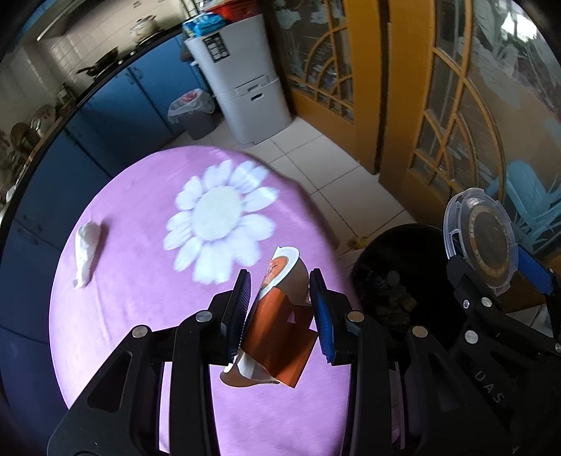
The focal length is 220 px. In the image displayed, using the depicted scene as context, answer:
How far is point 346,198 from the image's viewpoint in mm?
881

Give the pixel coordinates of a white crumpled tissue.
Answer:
[86, 252]

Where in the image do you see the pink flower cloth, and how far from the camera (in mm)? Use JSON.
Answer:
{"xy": [140, 298], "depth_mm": 189}

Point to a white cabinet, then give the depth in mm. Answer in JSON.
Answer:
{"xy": [242, 77], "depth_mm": 845}

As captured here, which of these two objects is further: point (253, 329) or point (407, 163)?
point (407, 163)

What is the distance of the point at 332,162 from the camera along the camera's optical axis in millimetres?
991

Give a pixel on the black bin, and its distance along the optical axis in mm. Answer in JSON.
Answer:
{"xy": [396, 280], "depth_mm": 460}

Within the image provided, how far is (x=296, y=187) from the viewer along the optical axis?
214mm

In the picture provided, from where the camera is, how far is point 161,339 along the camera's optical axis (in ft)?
0.223

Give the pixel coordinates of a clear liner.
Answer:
(194, 112)

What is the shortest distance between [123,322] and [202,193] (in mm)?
179

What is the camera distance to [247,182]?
0.732ft

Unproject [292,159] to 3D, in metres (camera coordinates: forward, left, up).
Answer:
(1.059, -0.064, 0.337)

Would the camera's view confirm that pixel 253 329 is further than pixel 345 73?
No

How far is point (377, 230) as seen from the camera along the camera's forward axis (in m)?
0.782

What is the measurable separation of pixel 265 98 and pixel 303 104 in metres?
0.212

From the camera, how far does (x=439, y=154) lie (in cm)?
47.2

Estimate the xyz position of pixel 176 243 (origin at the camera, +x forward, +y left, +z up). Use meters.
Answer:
(0.209, 0.109, -0.019)

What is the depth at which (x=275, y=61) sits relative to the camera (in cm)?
95.0

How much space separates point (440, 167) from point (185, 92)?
5.234 ft

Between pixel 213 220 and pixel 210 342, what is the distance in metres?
0.157
